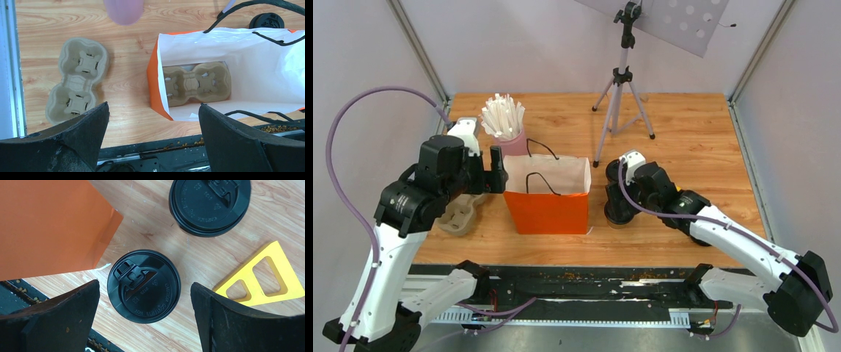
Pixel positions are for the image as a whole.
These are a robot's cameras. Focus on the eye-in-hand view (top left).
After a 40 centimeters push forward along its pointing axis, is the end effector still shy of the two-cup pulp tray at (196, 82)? no
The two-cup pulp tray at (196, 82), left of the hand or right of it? right
